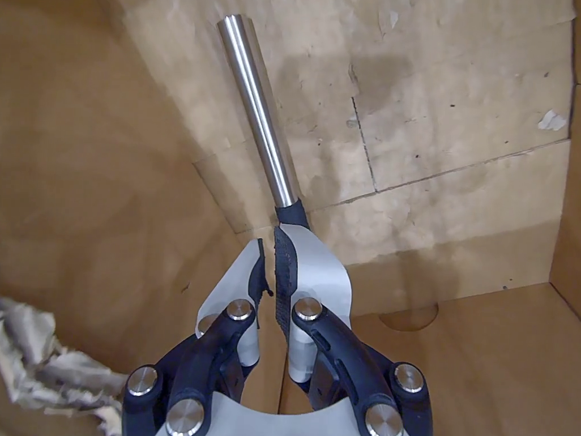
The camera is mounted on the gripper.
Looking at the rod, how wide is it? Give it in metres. 0.016
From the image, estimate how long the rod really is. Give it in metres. 0.104
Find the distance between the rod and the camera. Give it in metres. 0.148
